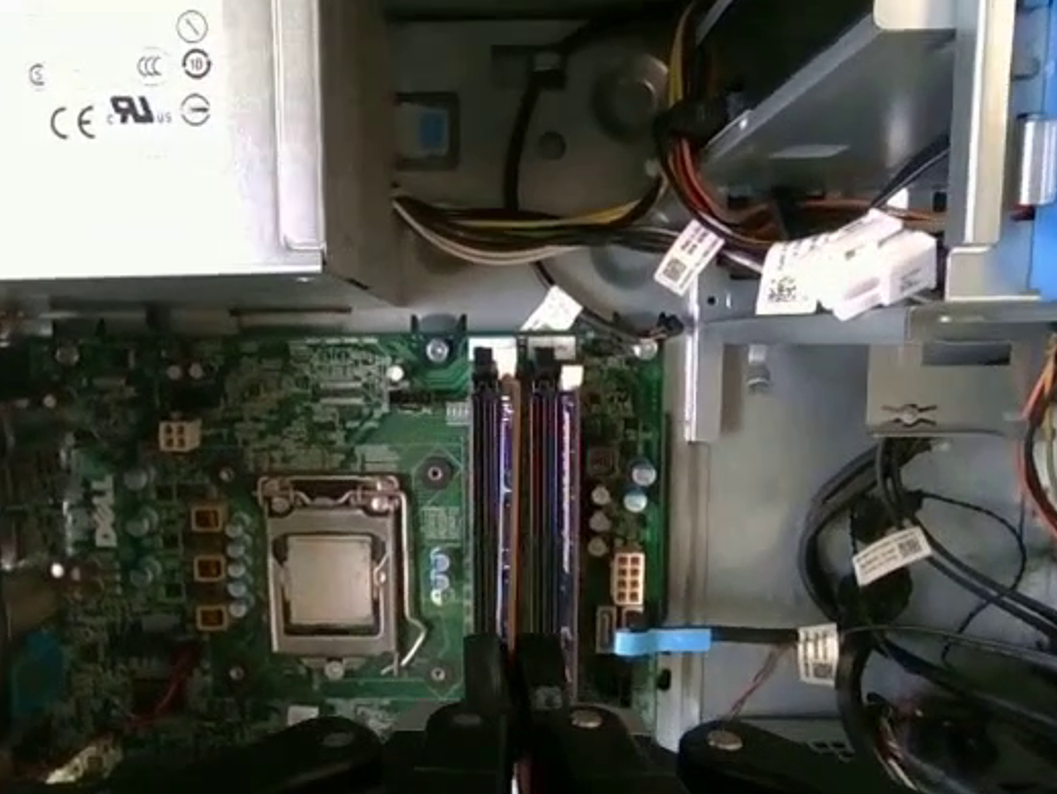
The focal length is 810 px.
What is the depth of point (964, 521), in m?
0.298
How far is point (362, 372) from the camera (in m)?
0.284
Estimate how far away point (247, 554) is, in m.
0.292
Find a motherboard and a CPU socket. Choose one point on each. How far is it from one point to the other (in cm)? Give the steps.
Motherboard: pixel (254, 513), depth: about 29.0 cm
CPU socket: pixel (335, 529), depth: about 28.6 cm
Gap in the image plane: about 3.0 cm
Depth gap = 29.0 - 28.6 = 0.4 cm
Total distance = sqrt(gap in the image plane^2 + depth gap^2) = sqrt(3.0^2 + 0.4^2) = 3.0 cm
